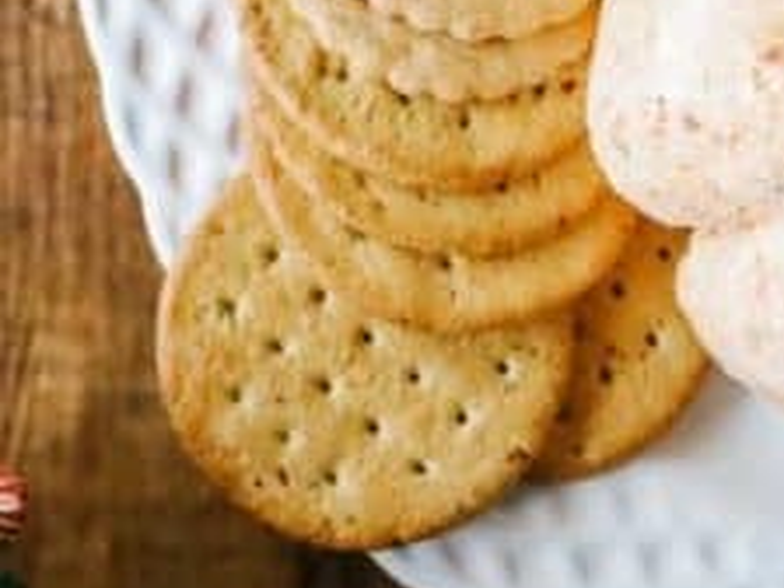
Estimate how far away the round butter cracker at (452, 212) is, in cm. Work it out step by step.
Opposite edges: (252, 138), (609, 192)
True size: about 4.8 cm
Size in pixels = sqrt((609 - 252)^2 + (192 - 138)^2) = 361 px
Focal length: about 3740 px
Depth = focal length * true size / size in pixels = 3740 * 4.8 / 361 = 49.7 cm
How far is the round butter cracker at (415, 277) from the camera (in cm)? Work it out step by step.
Opposite edges: (248, 169), (633, 232)
True size: about 5.2 cm
Size in pixels = sqrt((633 - 248)^2 + (232 - 169)^2) = 390 px
Depth = focal length * true size / size in pixels = 3740 * 5.2 / 390 = 49.9 cm
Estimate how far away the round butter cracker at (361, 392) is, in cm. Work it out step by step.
Opposite edges: (159, 302), (534, 465)
True size: about 5.5 cm
Size in pixels = sqrt((534 - 159)^2 + (465 - 302)^2) = 409 px
Depth = focal length * true size / size in pixels = 3740 * 5.5 / 409 = 50.3 cm
